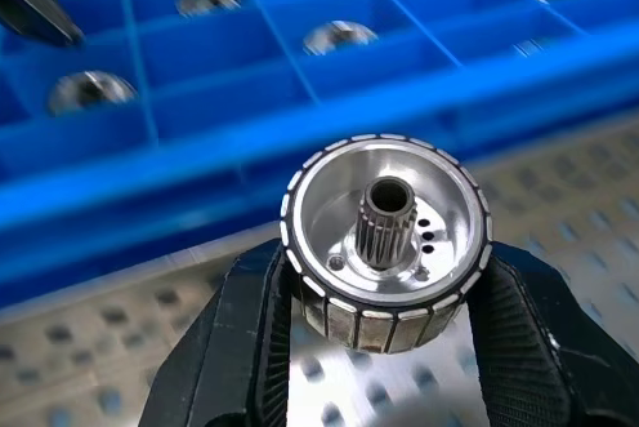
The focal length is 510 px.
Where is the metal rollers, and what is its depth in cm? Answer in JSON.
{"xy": [387, 240], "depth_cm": 8.2}
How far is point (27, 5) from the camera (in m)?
0.11
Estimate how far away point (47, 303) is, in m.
0.16
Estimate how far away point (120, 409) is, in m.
0.14
